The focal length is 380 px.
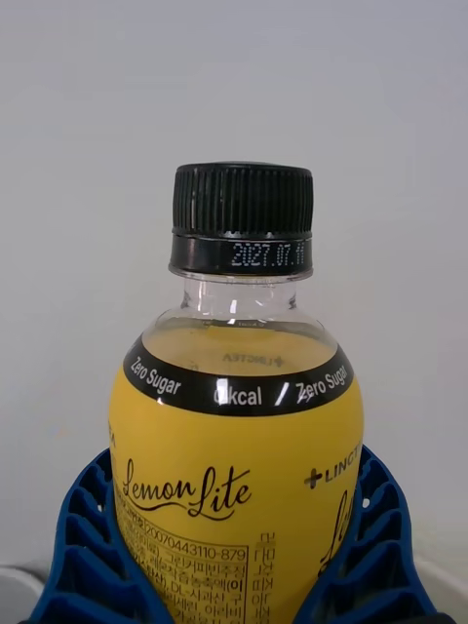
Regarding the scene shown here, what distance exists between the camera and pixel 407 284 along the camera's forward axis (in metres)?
0.22

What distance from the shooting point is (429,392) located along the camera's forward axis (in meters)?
0.23

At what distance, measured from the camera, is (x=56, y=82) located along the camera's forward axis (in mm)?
209

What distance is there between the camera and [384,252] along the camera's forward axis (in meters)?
0.21

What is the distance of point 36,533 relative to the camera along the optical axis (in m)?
0.27

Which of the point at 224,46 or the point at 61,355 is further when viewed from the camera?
the point at 61,355

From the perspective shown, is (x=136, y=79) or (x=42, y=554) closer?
(x=136, y=79)

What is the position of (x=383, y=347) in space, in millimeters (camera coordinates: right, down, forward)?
(89, 20, 224)

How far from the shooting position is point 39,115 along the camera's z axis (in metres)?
0.21

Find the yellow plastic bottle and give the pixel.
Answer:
[235,468]

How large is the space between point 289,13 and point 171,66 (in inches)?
2.63

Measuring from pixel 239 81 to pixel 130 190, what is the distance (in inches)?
3.28

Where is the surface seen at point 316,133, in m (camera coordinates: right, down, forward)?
(0.046, -0.098, 0.207)

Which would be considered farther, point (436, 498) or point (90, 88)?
point (436, 498)

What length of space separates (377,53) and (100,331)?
217 millimetres

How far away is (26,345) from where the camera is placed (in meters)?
0.23

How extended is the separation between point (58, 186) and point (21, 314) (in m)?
0.08

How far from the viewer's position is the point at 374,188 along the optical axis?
20.9cm
